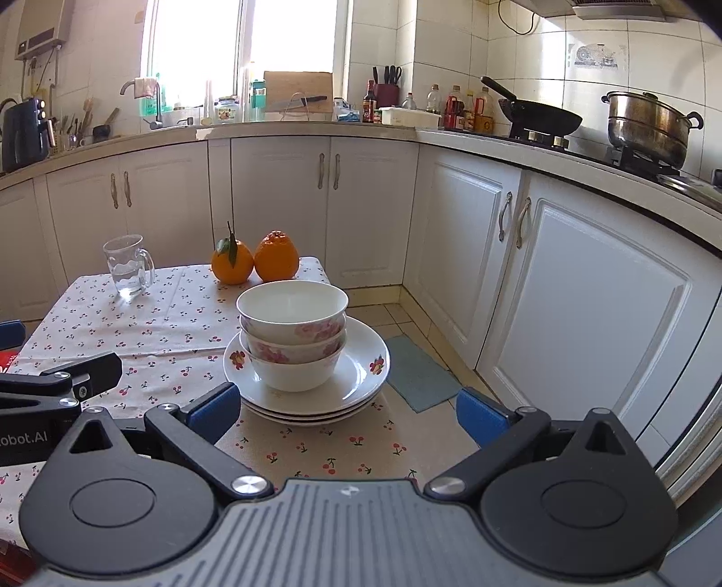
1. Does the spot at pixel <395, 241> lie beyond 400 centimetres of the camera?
No.
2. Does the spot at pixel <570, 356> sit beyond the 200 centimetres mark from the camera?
No.
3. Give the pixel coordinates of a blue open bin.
Blue open bin not found.
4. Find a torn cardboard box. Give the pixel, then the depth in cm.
Torn cardboard box not found.
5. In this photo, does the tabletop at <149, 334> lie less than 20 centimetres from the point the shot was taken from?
No.
